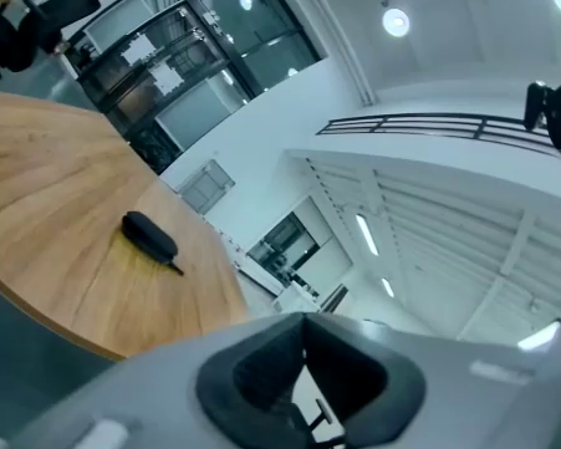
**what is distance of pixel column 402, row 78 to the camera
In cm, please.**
Estimated at 263.8 cm.

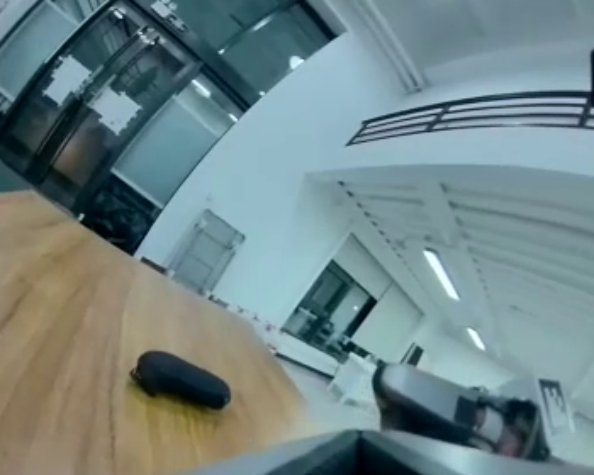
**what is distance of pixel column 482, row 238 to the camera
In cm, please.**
Estimated at 212.1 cm.

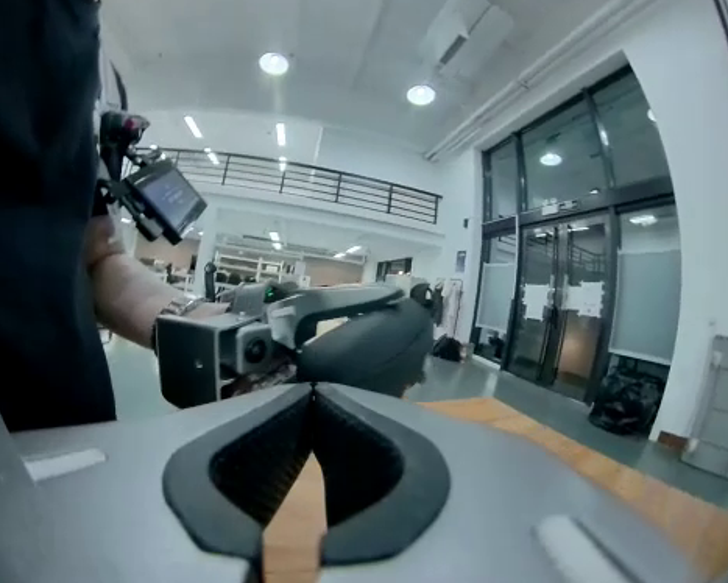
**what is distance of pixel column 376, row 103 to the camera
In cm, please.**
Estimated at 424.8 cm.

